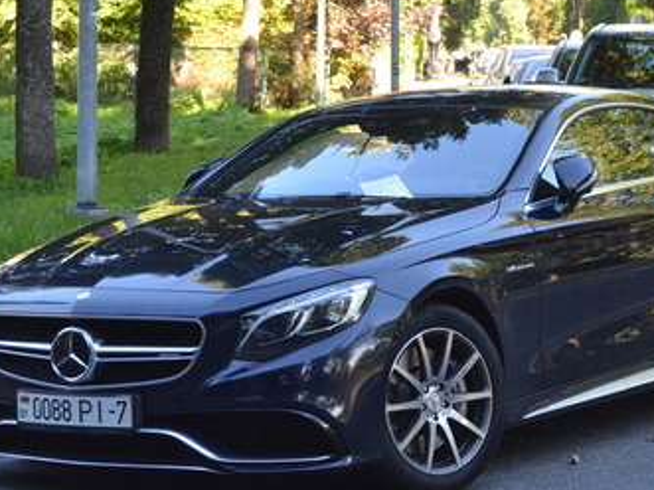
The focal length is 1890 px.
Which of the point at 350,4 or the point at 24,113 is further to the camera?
the point at 350,4

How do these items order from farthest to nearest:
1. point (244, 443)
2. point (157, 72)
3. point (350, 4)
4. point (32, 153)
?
point (350, 4) → point (157, 72) → point (32, 153) → point (244, 443)

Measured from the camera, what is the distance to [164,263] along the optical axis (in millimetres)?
6652

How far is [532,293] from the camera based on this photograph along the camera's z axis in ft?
23.2

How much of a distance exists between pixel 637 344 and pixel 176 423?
228cm

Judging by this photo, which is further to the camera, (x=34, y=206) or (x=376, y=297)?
(x=34, y=206)

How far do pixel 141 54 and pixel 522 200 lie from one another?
19370 mm

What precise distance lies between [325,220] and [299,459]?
3.55 feet

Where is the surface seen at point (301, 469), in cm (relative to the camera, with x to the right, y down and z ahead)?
(-9, 74, 626)

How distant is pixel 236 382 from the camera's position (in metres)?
6.17

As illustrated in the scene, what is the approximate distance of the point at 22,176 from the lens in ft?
66.8

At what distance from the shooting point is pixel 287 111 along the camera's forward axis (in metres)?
47.1

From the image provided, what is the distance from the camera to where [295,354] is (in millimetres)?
6183

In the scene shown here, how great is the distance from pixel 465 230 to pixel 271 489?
3.85 ft

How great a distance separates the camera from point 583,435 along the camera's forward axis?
25.8ft

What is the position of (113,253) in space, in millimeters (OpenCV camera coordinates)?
(-781, 33, 6929)

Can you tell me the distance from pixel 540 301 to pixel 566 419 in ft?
4.39

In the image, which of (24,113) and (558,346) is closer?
(558,346)

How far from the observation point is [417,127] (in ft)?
25.6

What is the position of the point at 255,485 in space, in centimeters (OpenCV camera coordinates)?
(-26, 88, 689)

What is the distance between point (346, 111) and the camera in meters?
8.23

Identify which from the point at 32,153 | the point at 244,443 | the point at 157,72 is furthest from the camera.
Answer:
the point at 157,72

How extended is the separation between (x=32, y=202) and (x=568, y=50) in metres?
10.9
